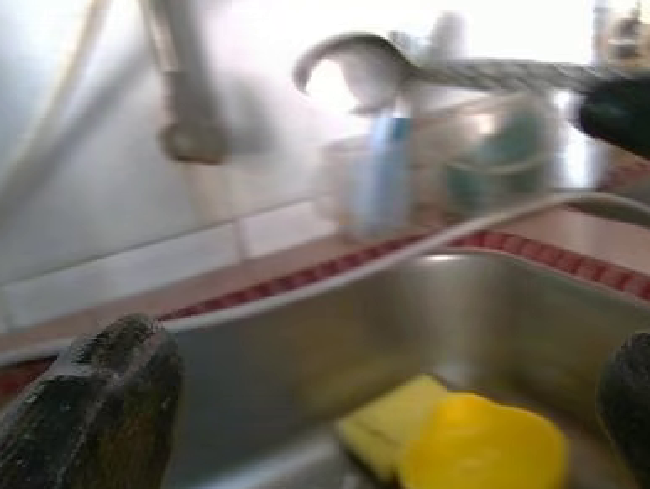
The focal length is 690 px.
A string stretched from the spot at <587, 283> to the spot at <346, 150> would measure 0.217 m.
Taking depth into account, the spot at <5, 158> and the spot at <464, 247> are 0.346 m apart.
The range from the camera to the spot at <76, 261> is 0.522 m.
